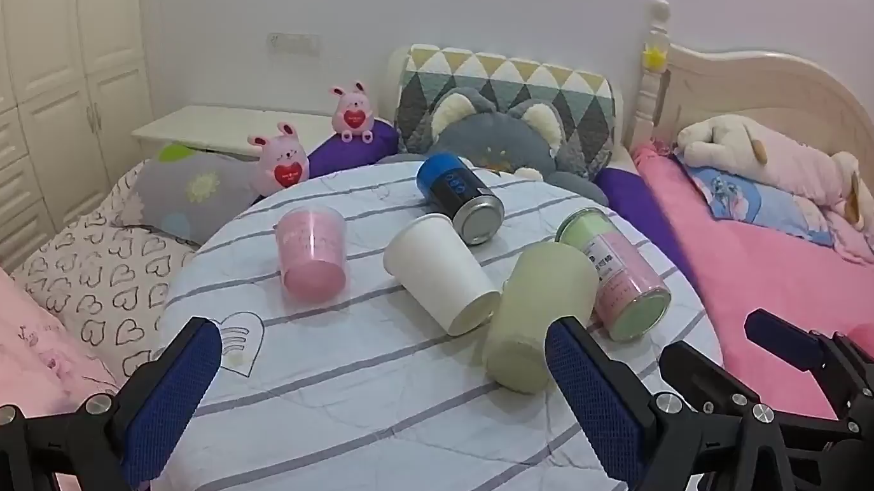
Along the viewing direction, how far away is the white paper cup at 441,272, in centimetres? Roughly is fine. 30 centimetres
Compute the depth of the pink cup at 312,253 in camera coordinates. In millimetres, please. 315 millimetres
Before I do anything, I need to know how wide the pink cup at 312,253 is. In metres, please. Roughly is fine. 0.06 metres
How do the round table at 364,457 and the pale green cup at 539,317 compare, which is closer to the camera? the round table
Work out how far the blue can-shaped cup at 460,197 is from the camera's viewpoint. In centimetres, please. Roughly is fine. 40 centimetres
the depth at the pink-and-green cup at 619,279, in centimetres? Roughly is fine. 28 centimetres
